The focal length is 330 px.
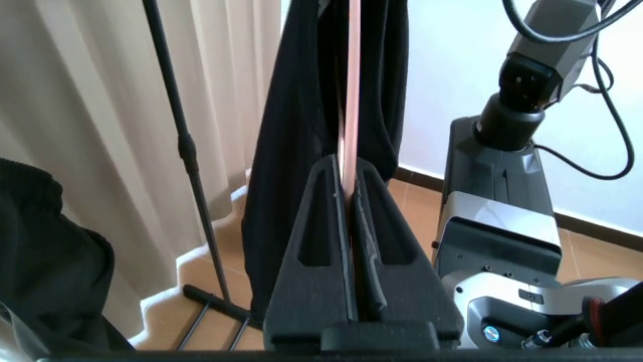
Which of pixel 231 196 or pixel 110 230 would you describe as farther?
pixel 231 196

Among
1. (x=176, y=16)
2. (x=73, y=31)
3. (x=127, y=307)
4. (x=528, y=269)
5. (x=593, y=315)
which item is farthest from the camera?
(x=127, y=307)

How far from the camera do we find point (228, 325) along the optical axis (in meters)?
1.159

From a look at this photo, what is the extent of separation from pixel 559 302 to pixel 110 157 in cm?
89.9

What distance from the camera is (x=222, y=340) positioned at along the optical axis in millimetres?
1122

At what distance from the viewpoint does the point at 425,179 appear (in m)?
1.615

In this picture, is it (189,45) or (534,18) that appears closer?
(534,18)

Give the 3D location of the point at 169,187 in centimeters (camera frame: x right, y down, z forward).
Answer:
(-47.1, 3.4, 102.1)

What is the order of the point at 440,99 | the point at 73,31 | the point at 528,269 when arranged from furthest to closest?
1. the point at 440,99
2. the point at 73,31
3. the point at 528,269

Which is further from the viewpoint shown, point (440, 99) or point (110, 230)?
point (440, 99)

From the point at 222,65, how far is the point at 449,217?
0.845 m

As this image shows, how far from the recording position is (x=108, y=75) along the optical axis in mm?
687

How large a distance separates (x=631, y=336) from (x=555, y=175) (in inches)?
54.16

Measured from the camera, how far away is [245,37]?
104.4 centimetres

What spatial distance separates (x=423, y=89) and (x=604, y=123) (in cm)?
66.5

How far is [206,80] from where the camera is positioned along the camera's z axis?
966 mm

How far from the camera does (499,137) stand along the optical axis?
516 mm

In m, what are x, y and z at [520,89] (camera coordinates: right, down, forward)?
(0.292, -0.125, 0.468)

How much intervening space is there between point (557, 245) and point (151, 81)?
2.829 ft

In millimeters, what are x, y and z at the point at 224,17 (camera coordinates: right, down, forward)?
(-269, -453, 925)

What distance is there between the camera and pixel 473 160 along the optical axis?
521 mm

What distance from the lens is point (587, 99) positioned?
117.9 cm

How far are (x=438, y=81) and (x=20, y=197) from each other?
132.1 centimetres
